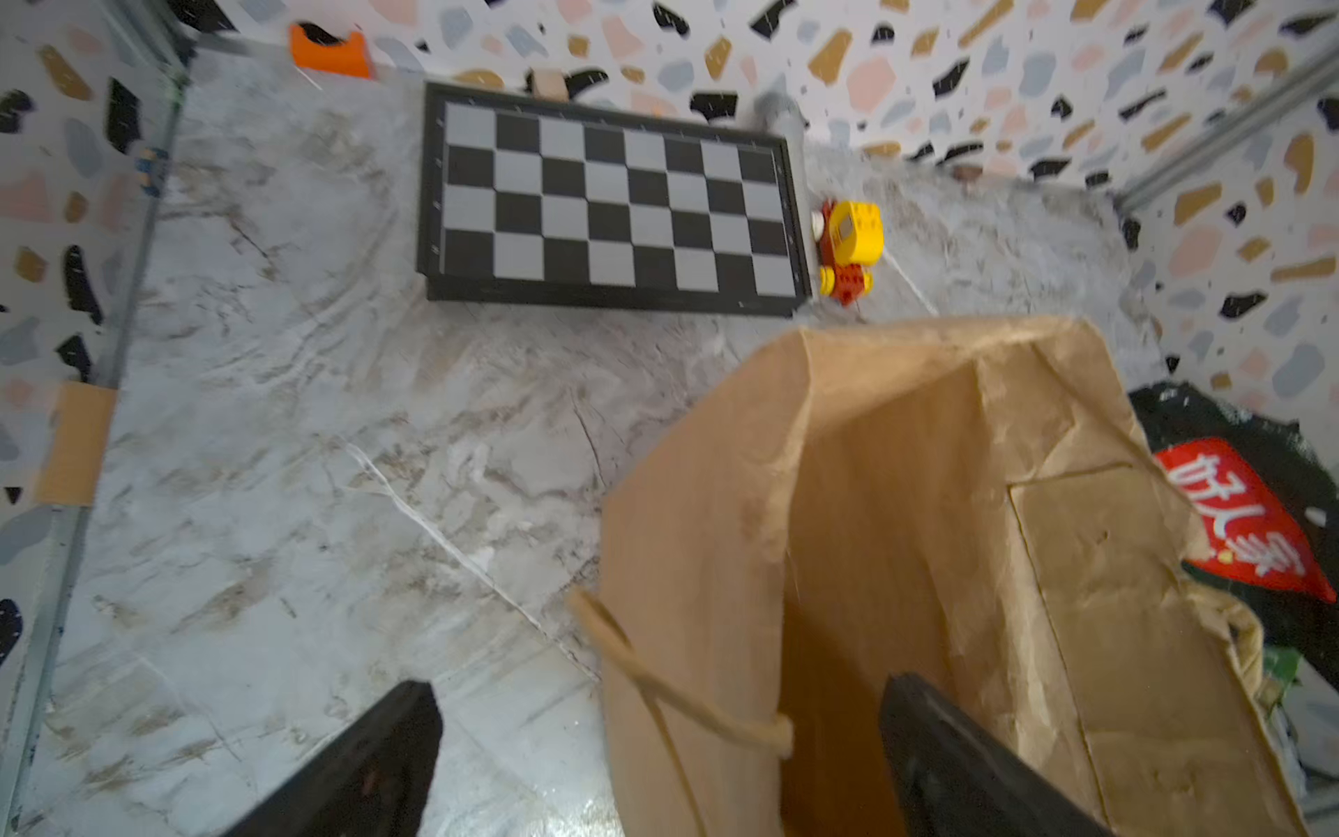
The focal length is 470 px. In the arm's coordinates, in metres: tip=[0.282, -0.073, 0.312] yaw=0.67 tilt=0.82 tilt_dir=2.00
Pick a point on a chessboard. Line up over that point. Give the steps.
Chessboard: at (579, 204)
Spot straight below the gripper: (568, 624)
Offset right in the image ≈ -0.015 m (measured in the arm's xy plane; from this camera angle, the point appears right of the landing spot)
Offset up in the image ≈ 0.329 m
Image right, in the arm's axes = (cos(yaw), sin(yaw)) = (cos(0.67), sin(0.67)) = (0.784, 0.621)
Image up, in the arm's axes = (-sin(yaw), cos(yaw)) = (-0.621, 0.784)
Move = offset right × image right + offset up × image up = -0.015 × (0.784, 0.621) + 0.329 × (-0.621, 0.784) = (-0.216, 0.249) m
New position = tip + move = (0.282, -0.073) + (-0.216, 0.249) = (0.066, 0.176) m
Length of the move = √((-0.216)² + 0.249²) = 0.330 m
Lined up before the move (within 0.02 m)? 0.330 ≥ 0.02, so no
